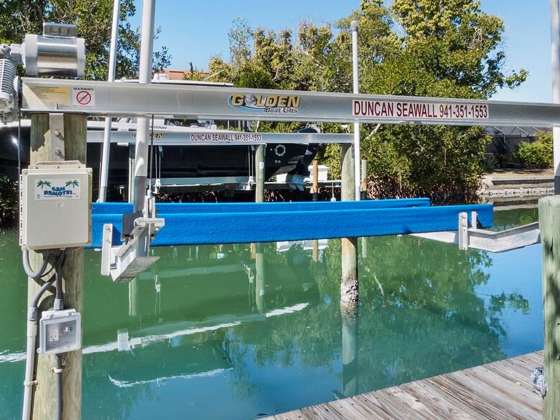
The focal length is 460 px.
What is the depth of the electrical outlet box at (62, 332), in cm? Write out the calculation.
Edges: (59, 310), (59, 354)
Actual span: about 17.8 cm
Span in the image = 354 - 310 = 44 px
Depth = focal length * actual span / span in the image = 460 * 17.8 / 44 = 186.1 cm
